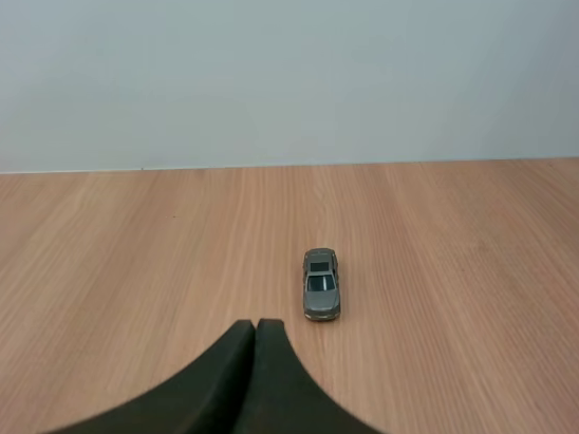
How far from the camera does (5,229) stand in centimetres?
40.0

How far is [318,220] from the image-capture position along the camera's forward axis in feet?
1.275

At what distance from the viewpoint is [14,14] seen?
401 millimetres

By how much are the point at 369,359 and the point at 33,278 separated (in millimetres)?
276

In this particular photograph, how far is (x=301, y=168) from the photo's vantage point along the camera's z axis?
0.476 meters

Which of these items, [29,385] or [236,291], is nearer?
[29,385]

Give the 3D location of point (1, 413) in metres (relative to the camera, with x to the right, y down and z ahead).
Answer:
(-0.167, 0.114, 0.240)

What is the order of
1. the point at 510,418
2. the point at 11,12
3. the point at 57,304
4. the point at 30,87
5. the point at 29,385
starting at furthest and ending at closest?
the point at 30,87 → the point at 11,12 → the point at 57,304 → the point at 29,385 → the point at 510,418

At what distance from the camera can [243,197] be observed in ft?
1.403

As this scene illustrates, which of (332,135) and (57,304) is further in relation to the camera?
(332,135)

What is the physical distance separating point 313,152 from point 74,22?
27.2cm

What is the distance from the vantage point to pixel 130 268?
13.51 inches

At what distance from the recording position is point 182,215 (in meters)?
0.406

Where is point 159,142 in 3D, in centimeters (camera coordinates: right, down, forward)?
(-14.8, -8.5, 47.3)

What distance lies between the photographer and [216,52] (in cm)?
41.8

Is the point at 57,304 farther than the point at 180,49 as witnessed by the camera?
No

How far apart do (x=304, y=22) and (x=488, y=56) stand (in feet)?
0.632

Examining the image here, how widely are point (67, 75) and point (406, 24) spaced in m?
0.350

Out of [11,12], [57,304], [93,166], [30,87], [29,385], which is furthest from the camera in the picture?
[93,166]

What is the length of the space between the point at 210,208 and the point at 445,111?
10.87 inches

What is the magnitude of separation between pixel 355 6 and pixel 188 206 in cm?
25.4

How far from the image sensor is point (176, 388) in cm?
7.2

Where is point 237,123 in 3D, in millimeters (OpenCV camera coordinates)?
(-58, -104, 459)
